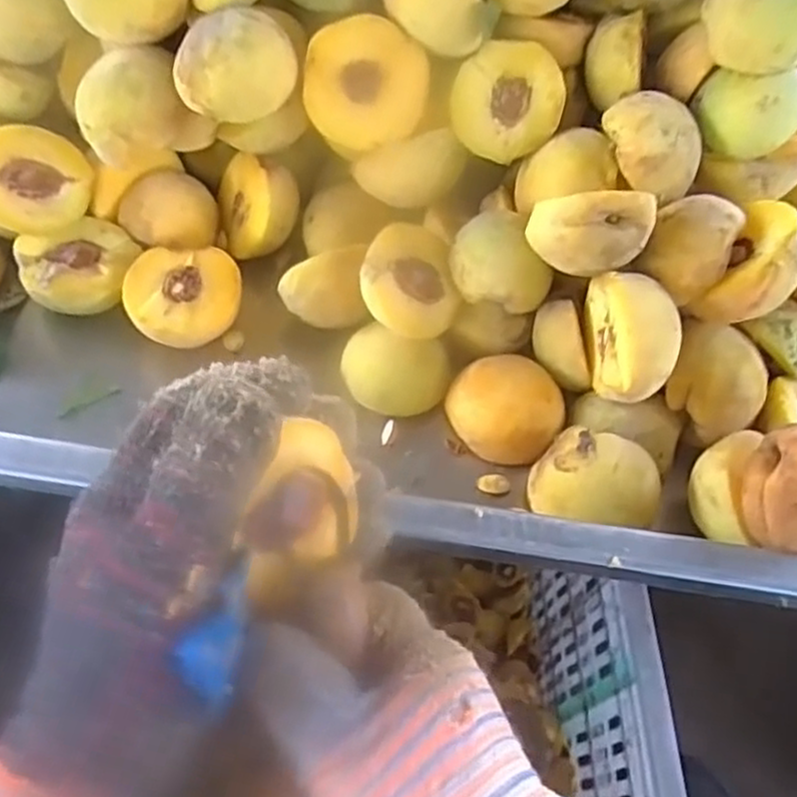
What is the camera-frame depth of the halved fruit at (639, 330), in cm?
39.7
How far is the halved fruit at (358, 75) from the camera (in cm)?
43.5
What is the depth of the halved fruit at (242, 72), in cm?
40.4
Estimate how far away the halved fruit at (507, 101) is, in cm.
44.6
